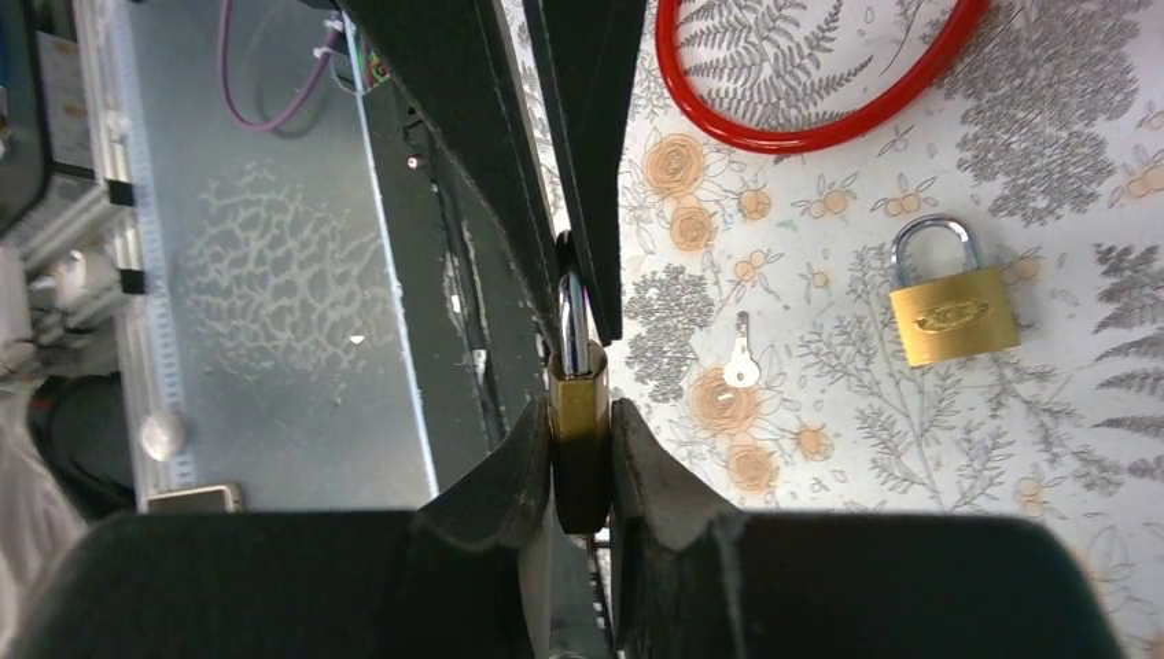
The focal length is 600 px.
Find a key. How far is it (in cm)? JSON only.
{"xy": [741, 370], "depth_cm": 34.9}
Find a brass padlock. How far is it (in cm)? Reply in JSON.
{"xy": [951, 309], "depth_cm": 28.2}
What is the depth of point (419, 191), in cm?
46.6
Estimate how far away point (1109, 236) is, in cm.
26.7
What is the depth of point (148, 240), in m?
0.671
